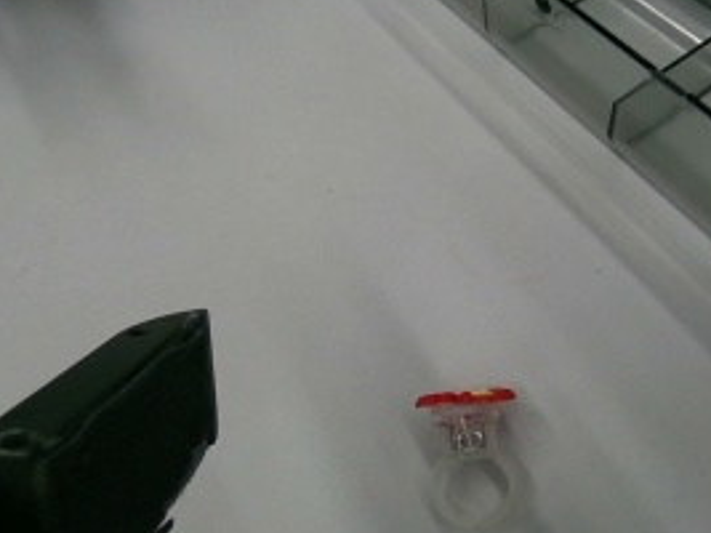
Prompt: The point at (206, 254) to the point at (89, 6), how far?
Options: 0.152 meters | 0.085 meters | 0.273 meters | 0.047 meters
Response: 0.152 meters

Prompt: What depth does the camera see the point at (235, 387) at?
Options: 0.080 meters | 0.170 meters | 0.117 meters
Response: 0.170 meters

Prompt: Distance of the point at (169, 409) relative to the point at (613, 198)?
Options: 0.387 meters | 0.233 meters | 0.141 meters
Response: 0.141 meters

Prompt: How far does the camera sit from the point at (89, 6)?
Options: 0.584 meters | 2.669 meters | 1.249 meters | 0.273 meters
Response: 0.273 meters

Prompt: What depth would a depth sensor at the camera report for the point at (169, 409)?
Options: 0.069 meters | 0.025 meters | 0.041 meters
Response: 0.069 meters

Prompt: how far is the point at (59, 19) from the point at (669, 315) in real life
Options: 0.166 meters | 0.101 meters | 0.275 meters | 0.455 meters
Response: 0.275 meters

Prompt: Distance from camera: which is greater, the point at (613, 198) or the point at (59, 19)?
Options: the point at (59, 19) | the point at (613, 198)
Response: the point at (59, 19)

